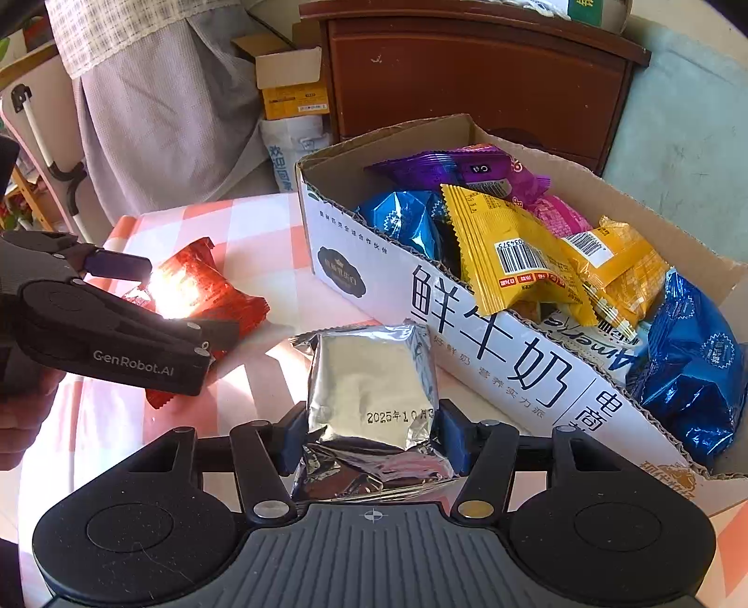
So in this shot, is the silver foil packet @ 372,379 right or left of the long yellow packet @ 513,260?
left
if the fingers only open to 70 millimetres, is the silver foil packet @ 372,379 too wide for them?
nope
Determine if the silver foil packet @ 372,379 sits right or left of the cardboard box @ 502,355 in the picture.
left
To bring the cardboard box @ 502,355 over to the long yellow packet @ 513,260, does the robot need to move it down or up in the image?
up
